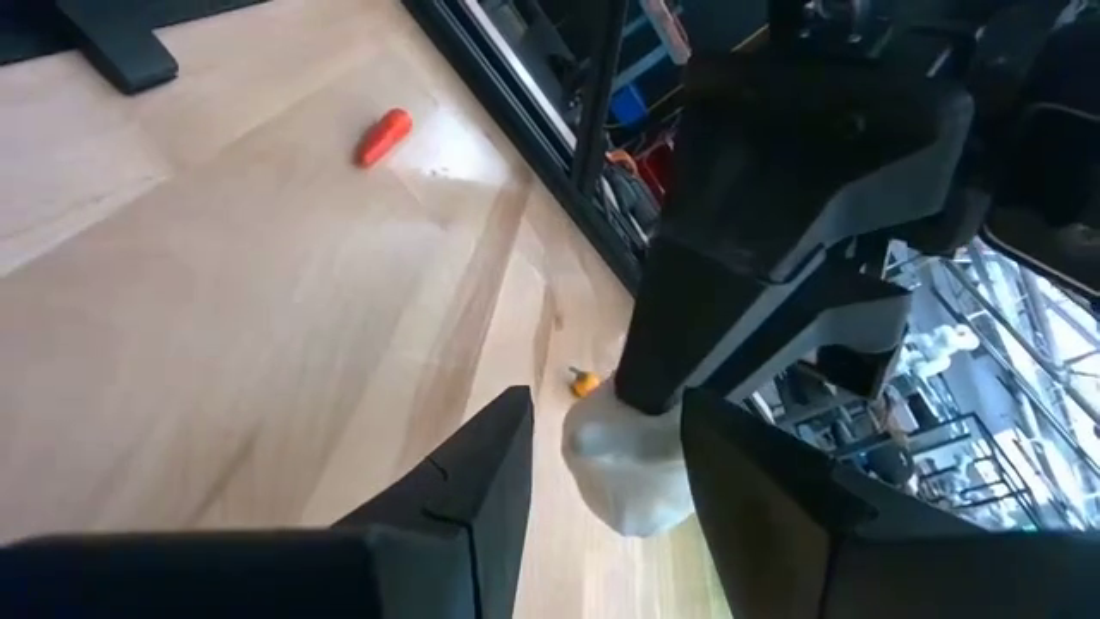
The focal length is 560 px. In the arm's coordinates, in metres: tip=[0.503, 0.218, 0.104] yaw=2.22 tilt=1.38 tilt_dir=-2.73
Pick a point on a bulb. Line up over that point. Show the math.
Bulb: pixel (635, 478)
Where the gripper would land: (572, 427)
Offset right in the picture ≈ 0.015 m
Offset up in the picture ≈ -0.006 m
Picture right, in the arm's axes = (cos(yaw), sin(yaw)) = (cos(2.22), sin(2.22)) = (-0.605, 0.797)
Picture up, in the arm's axes = (-sin(yaw), cos(yaw)) = (-0.797, -0.605)
Move = offset right · picture right + offset up · picture up = 0.015 · (-0.605, 0.797) + (-0.006) · (-0.797, -0.605) = (-0.004, 0.016) m
Goal = tip + move = (0.503, 0.218) + (-0.004, 0.016) = (0.499, 0.234) m
Distance to move = √((-0.004)² + 0.016²) = 0.016 m
Already lined up (within 0.02 m)? 0.016 < 0.02, so yes
